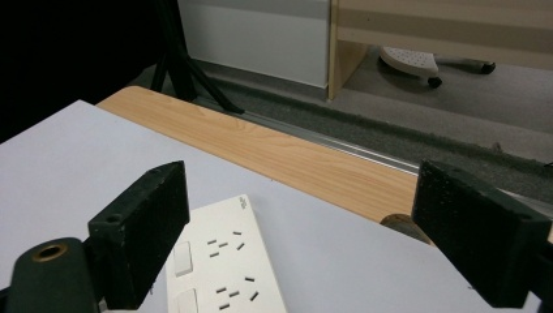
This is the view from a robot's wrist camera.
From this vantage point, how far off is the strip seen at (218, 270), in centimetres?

23.1 cm.

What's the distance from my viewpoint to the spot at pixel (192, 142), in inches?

16.6 in.

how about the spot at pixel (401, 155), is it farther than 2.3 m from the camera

Nope.

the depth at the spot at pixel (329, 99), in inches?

59.9 in.

